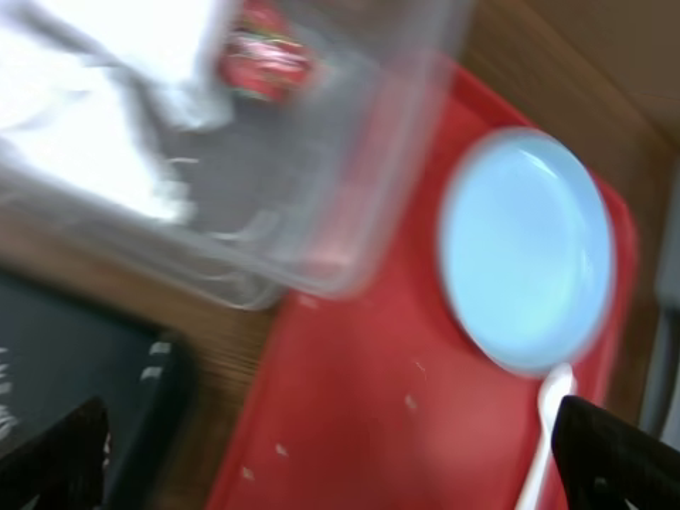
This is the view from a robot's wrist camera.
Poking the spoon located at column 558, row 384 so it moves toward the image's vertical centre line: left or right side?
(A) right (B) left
A

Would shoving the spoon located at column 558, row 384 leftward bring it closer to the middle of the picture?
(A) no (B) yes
B

